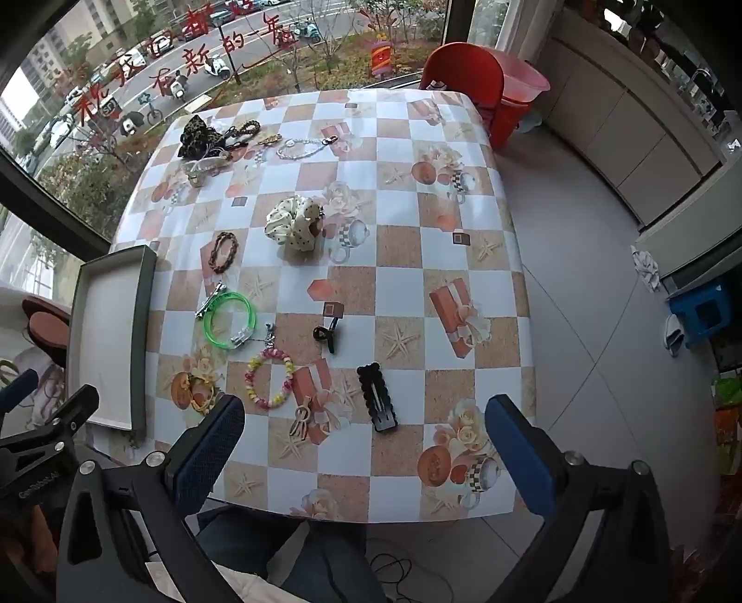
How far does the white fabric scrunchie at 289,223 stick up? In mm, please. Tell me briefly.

It's 52 millimetres tall.

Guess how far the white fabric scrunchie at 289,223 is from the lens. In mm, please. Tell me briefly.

About 356 millimetres.

